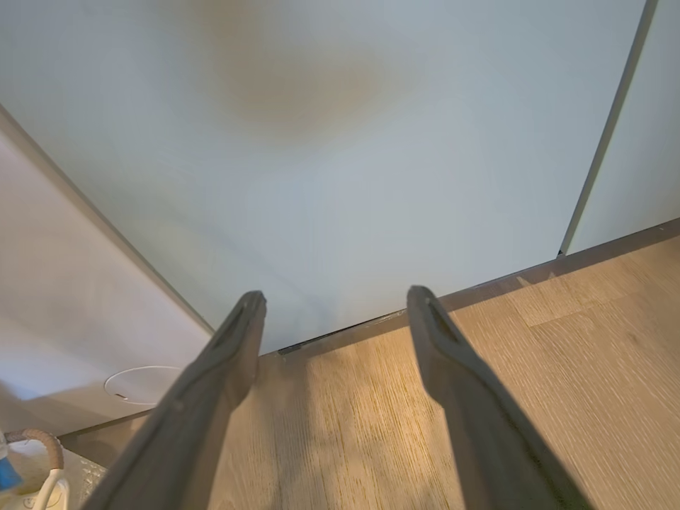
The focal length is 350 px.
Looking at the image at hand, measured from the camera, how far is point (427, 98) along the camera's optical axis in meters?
0.238

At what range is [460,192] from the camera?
0.309 meters

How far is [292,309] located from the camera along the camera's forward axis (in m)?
0.377

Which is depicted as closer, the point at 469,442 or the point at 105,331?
the point at 469,442

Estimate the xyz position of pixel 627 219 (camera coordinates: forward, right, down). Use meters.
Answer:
(0.399, 0.334, -0.041)

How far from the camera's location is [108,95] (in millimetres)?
190

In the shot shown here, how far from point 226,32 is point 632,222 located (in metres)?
0.472

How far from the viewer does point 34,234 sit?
0.239 m

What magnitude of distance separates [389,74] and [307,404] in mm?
404

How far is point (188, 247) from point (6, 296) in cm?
15.5

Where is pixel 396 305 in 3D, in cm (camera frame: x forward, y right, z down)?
(42.0, 6.7, 6.1)

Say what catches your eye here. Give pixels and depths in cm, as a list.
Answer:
- round cap [144, 382]: 41.5 cm

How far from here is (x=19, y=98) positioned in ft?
0.589

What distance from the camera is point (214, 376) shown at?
0.255 feet

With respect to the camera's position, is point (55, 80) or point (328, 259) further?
point (328, 259)

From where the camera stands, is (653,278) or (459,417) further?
(653,278)

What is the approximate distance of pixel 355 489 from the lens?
390 millimetres

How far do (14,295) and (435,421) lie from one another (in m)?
0.440
